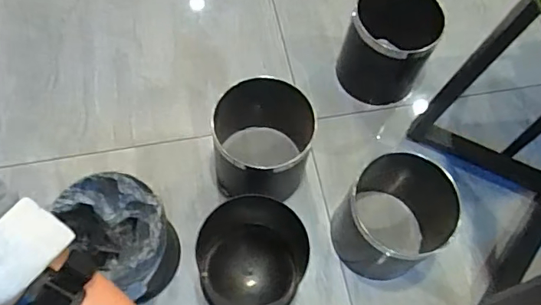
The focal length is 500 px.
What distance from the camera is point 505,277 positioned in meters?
1.19

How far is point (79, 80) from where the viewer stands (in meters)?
1.37

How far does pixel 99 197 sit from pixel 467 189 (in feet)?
2.83

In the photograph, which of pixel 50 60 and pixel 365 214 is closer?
pixel 365 214

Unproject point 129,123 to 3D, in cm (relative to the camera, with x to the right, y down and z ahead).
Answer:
(-37.6, -7.7, 134.5)

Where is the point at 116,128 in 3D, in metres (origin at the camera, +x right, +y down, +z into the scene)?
(-0.411, -0.064, 1.338)

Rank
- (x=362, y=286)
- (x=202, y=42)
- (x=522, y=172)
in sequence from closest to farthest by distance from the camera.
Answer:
1. (x=362, y=286)
2. (x=522, y=172)
3. (x=202, y=42)

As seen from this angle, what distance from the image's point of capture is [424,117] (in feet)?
4.12

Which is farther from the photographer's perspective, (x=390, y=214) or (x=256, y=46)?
(x=256, y=46)

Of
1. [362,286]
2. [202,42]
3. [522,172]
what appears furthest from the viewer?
[202,42]

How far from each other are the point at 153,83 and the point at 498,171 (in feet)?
3.06

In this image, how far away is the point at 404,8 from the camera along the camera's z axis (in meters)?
1.18

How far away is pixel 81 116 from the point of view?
135.0cm

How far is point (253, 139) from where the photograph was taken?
4.241 feet

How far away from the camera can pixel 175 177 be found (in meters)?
1.24

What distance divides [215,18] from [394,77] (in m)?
0.54

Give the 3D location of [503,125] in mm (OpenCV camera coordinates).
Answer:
(622, -73, 1340)

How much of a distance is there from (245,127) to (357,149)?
30.8cm

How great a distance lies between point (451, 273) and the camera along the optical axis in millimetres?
1172

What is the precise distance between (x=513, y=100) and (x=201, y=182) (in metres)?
0.83

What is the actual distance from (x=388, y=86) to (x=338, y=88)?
0.464ft

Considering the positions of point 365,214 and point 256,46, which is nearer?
point 365,214

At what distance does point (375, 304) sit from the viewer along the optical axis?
1147 mm
